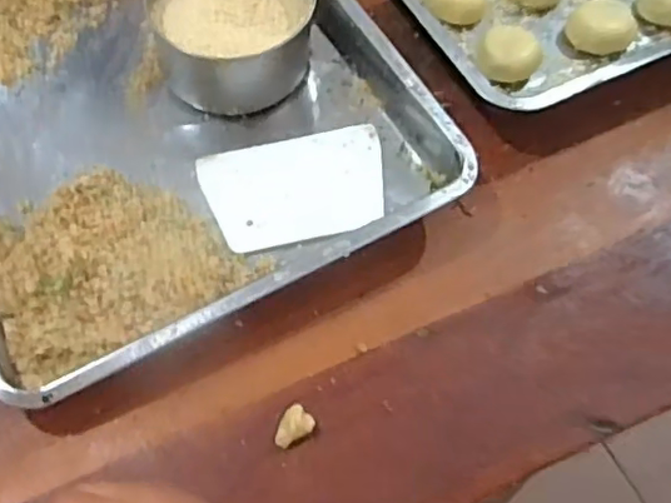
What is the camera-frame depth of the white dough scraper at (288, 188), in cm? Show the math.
Edges: (206, 204), (382, 168)
Real size across the line of sight ≈ 14.8 cm
Size in pixels = sqrt((382 - 206)^2 + (204 - 168)^2) = 180 px
Focal length ≈ 720 px
Distance from the camera = focal length * real size / size in pixels = 720 * 14.8 / 180 = 59.2 cm
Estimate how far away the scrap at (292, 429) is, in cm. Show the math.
Edges: (309, 412), (275, 445)
Real size across the line of sight ≈ 3.3 cm
Size in pixels = sqrt((309 - 275)^2 + (445 - 412)^2) = 47 px
Distance from the camera = focal length * real size / size in pixels = 720 * 3.3 / 47 = 50.6 cm
